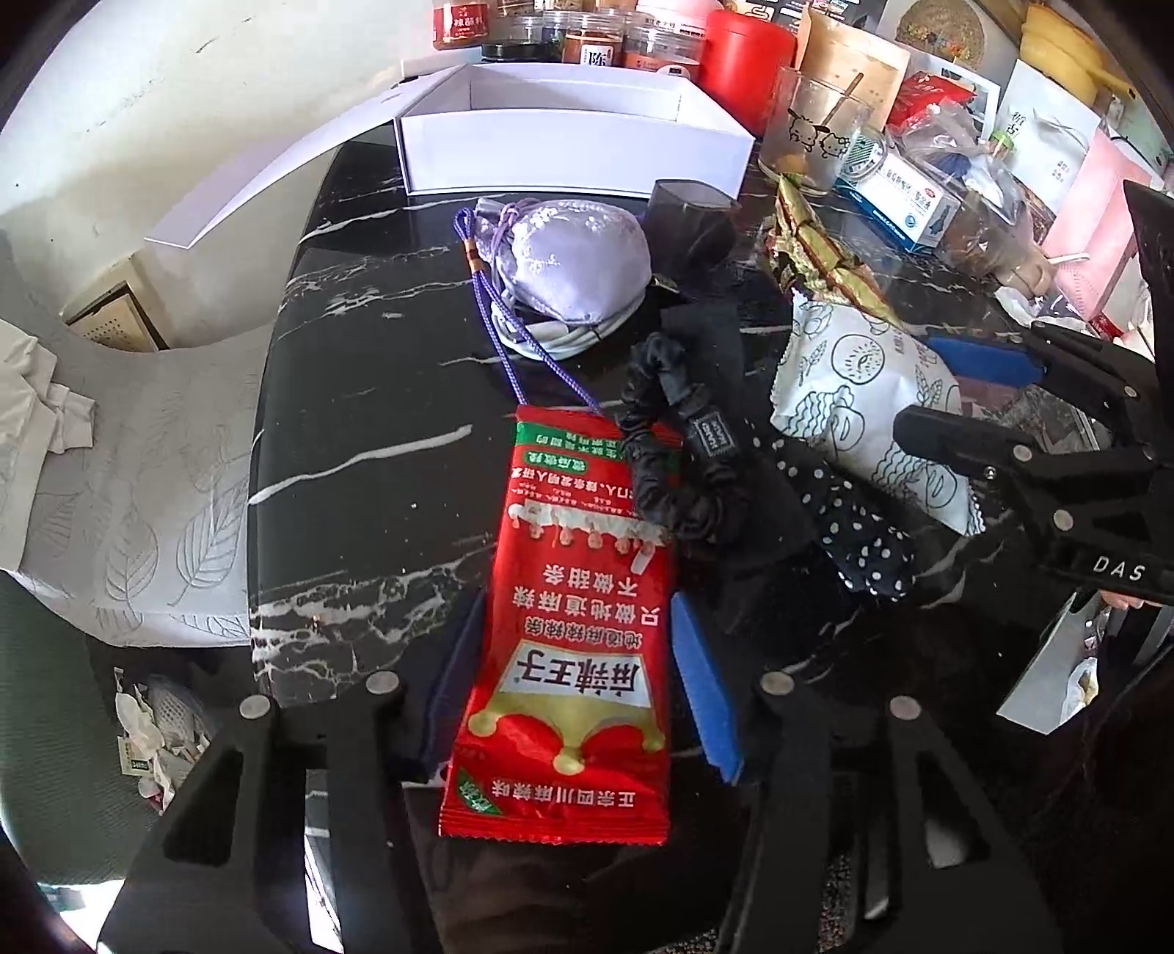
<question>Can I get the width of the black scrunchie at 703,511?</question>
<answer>roughly 33 mm</answer>
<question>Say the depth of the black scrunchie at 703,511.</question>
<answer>roughly 122 mm</answer>
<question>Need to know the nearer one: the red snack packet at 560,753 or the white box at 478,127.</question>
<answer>the red snack packet</answer>
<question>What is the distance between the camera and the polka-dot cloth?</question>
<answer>roughly 125 mm</answer>
